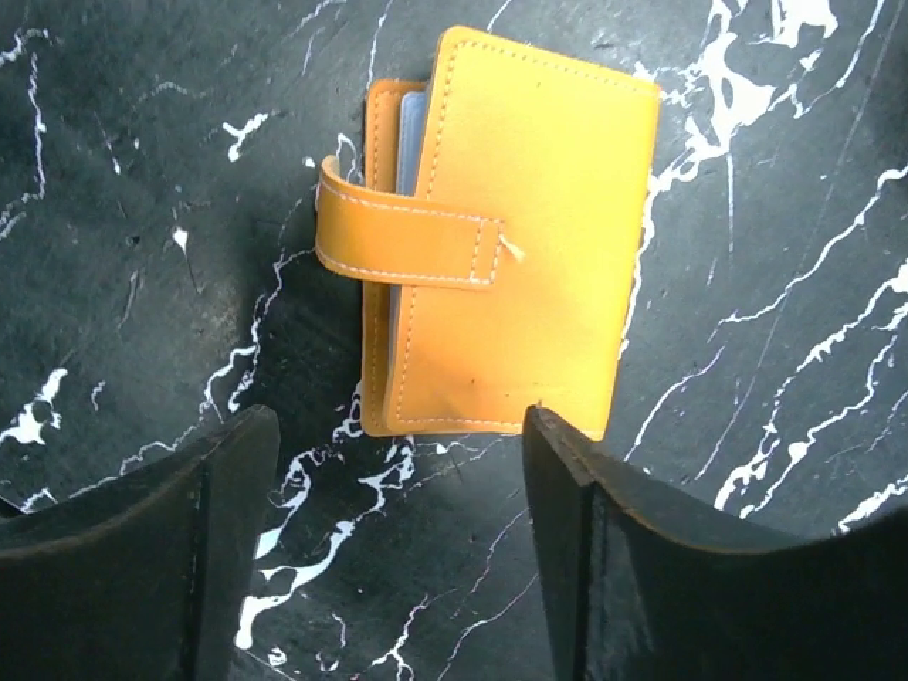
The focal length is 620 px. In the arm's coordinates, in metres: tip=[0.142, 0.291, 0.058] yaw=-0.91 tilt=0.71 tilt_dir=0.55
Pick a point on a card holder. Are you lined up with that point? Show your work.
Card holder: at (504, 247)
Going straight down, the gripper lands at: (391, 398)
Gap right in the image ~ 0.031 m
Gap up in the image ~ 0.041 m
Image right, in the arm's axes = (cos(yaw), sin(yaw)) = (cos(-0.91), sin(-0.91)) = (0.614, -0.790)
Image up, in the arm's axes = (-sin(yaw), cos(yaw)) = (0.790, 0.614)
Move = gap right * image right + gap up * image up = 0.031 * (0.614, -0.790) + 0.041 * (0.790, 0.614) = (0.051, 0.001) m
New position = tip + move = (0.142, 0.291) + (0.051, 0.001) = (0.193, 0.292) m
Distance to move = sqrt(0.051**2 + 0.001**2) = 0.051 m
Lined up (within 0.02 m)? 0.051 >= 0.02, so no
